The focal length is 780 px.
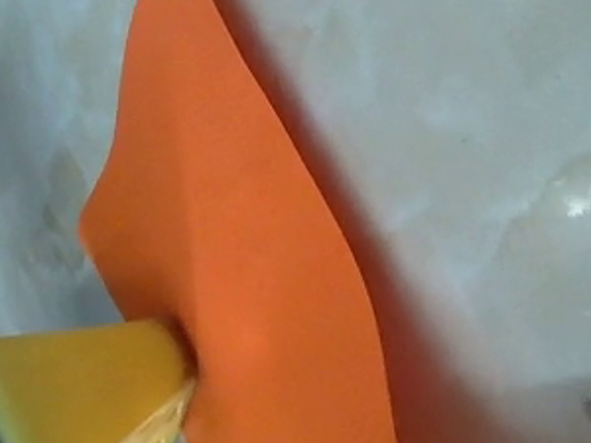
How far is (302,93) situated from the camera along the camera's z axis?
0.115 m

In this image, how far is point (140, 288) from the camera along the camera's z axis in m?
0.175

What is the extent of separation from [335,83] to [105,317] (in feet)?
0.397

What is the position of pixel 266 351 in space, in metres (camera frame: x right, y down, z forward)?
(-0.005, 0.022, 0.134)

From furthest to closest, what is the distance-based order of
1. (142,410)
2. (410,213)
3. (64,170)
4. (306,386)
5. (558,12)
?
(64,170) → (142,410) → (306,386) → (410,213) → (558,12)

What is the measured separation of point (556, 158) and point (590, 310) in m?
0.017

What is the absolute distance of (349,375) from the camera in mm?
118

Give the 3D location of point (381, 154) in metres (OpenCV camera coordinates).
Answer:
(0.011, -0.009, 0.104)

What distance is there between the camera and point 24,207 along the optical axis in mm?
237

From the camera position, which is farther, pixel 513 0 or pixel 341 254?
pixel 341 254

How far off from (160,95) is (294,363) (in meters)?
0.051

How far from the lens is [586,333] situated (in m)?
0.082

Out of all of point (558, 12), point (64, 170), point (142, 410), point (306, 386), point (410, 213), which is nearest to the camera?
point (558, 12)

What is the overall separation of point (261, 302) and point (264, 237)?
0.013 m

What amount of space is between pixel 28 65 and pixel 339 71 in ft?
0.395

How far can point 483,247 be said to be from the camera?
92mm

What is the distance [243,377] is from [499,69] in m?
0.080

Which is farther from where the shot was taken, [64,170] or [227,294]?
[64,170]

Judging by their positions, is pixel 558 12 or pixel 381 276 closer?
pixel 558 12

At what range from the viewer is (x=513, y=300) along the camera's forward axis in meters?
0.090

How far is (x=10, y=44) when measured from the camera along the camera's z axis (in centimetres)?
20.9

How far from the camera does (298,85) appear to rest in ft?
0.379

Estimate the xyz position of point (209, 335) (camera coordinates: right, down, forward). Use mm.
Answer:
(-16, 22, 149)
